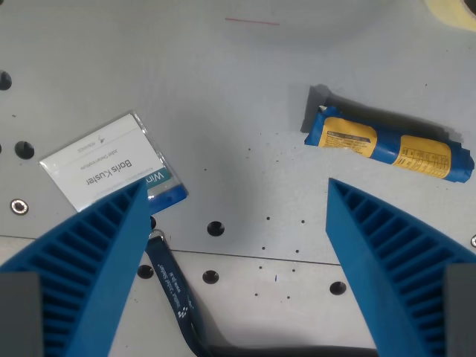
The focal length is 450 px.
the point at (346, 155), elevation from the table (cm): 0.0
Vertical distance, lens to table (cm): 40.2
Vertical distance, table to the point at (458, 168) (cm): 3.2
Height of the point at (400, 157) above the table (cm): 3.1
